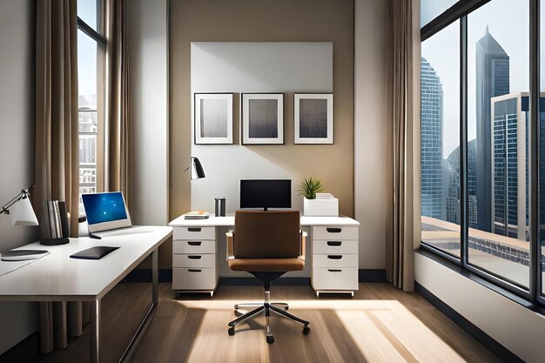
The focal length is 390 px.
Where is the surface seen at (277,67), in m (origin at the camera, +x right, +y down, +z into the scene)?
(0.05, -1.20, 4.05)

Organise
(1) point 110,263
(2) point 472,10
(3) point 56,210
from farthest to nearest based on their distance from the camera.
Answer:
1. (2) point 472,10
2. (3) point 56,210
3. (1) point 110,263

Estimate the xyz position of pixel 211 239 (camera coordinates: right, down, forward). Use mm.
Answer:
(-555, 528, 3484)

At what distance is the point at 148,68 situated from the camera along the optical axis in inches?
157

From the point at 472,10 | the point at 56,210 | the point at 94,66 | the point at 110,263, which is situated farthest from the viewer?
the point at 94,66

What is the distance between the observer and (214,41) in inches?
160

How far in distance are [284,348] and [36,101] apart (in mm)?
2267

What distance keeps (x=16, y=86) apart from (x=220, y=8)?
2373mm

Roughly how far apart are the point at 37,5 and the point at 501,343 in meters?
3.56

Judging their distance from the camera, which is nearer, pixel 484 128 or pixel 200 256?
pixel 484 128

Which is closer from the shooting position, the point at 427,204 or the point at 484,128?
the point at 484,128

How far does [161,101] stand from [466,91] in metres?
2.84

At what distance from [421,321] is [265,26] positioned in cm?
318

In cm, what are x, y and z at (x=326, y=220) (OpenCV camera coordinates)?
(51, 37, 361)

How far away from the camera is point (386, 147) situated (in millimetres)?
4020

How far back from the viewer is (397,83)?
3773mm

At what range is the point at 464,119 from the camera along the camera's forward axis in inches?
118

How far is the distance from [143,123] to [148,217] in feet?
3.20

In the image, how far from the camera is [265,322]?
9.64 feet

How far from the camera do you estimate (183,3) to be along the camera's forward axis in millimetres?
4066

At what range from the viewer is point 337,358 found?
2398 mm

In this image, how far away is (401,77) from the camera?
3701 mm

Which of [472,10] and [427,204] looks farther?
[427,204]
